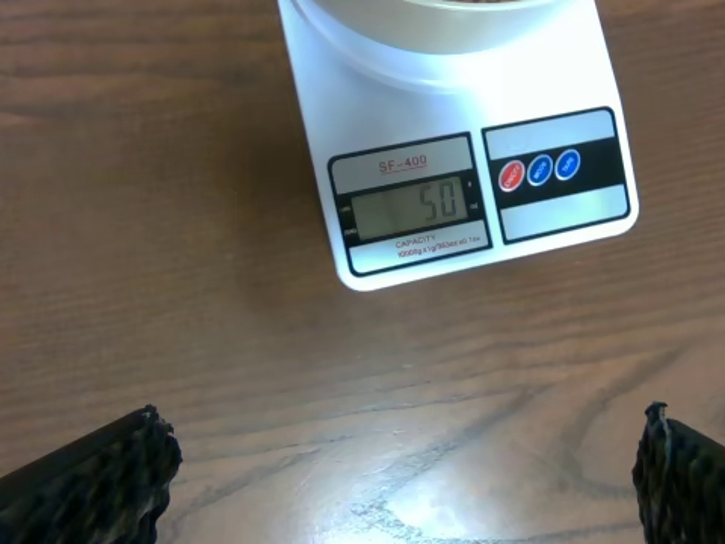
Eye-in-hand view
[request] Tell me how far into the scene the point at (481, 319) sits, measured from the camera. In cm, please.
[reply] approx. 23.8 cm
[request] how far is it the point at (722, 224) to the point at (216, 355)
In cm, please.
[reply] approx. 26.8 cm
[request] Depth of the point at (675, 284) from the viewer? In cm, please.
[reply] approx. 24.1 cm
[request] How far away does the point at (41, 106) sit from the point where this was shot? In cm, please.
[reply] approx. 24.3 cm
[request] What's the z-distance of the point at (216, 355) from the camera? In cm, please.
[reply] approx. 23.5 cm
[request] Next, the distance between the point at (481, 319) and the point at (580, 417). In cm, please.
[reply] approx. 7.0 cm
